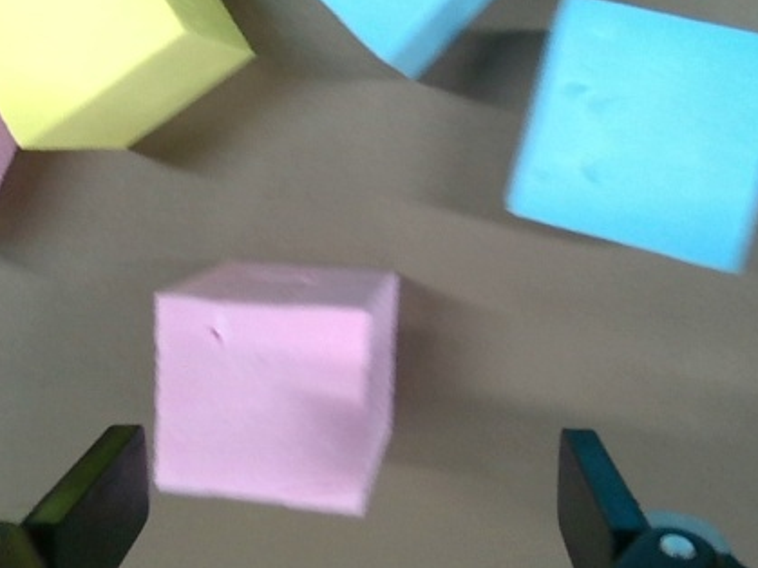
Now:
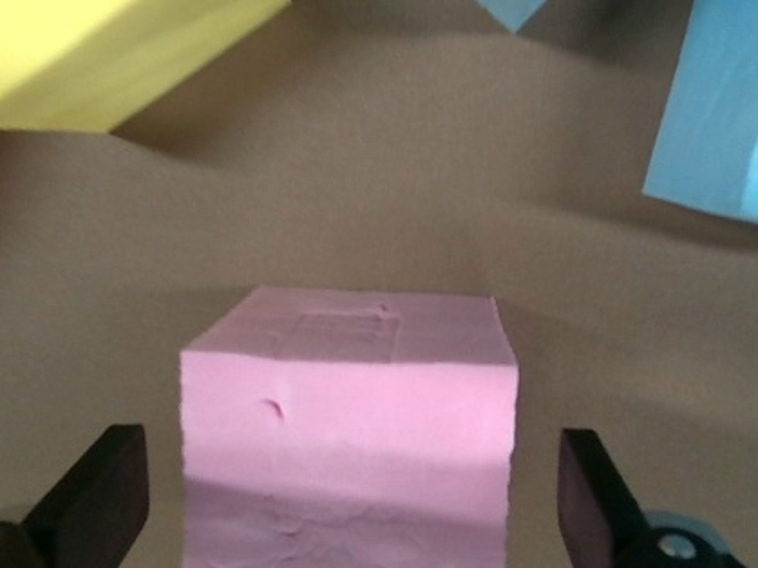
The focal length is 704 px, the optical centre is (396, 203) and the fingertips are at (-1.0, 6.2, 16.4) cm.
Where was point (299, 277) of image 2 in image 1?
[257, 255]
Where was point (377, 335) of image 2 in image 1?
[292, 292]
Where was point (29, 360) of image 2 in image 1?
[69, 310]
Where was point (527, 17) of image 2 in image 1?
[419, 70]
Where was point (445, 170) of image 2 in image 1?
[363, 179]
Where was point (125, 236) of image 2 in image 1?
[137, 222]
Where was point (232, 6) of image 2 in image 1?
[206, 65]
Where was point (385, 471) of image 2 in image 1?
[285, 377]
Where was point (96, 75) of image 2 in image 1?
[112, 114]
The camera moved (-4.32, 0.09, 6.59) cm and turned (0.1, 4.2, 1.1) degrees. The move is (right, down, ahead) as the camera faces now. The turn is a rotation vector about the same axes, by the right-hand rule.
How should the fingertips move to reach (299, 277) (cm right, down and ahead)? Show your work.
Same point in image 1: (257, 255)
Lens distortion: small
Corrected for the turn = (257, 255) rotated by (-0.1, -4.2, -1.1) degrees = (204, 260)
Shift in x = 204 - 299 = -95 px
Pixels from centre = 204 - 396 = -192 px
Depth = (focal length * move right - pixels from centre * move ahead) / shift = (704 * (-4.32) - (-192) * 6.59) / (-95) = (-3041.28 - (-1265.28)) / (-95) = -1776 / (-95) = 18.7 cm
Right of the camera = (x - centre x) * depth / focal length = (299 - 396) * 18.7 / 704 = -2.6 cm
Down from the camera = (y - centre y) * depth / focal length = (277 - 203) * 18.7 / 704 = 2.0 cm
From the fingertips = (right, down, depth) - fingertips = (-2.6, 2.0, 18.7) - (-1.0, 6.2, 16.4) = (-1.6, -4.2, 2.3) cm
Is that point where the fingertips would close? no
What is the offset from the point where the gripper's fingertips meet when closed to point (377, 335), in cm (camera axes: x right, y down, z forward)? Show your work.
Same point in image 1: (292, 292)
Lens distortion: small
Corrected for the turn = (292, 292) rotated by (-0.1, -4.2, -1.1) degrees = (240, 297)
Shift in x = 240 - 377 = -137 px
Pixels from centre = 240 - 396 = -156 px
Depth = (focal length * move right - pixels from centre * move ahead) / shift = (704 * (-4.32) - (-156) * 6.59) / (-137) = (-3041.28 - (-1028.04)) / (-137) = -2013.24 / (-137) = 14.7 cm
Right of the camera = (x - centre x) * depth / focal length = (377 - 396) * 14.7 / 704 = -0.4 cm
Down from the camera = (y - centre y) * depth / focal length = (335 - 203) * 14.7 / 704 = 2.8 cm
From the fingertips = (right, down, depth) - fingertips = (-0.4, 2.8, 14.7) - (-1.0, 6.2, 16.4) = (0.6, -3.4, -1.7) cm
Is that point where the fingertips would close? no
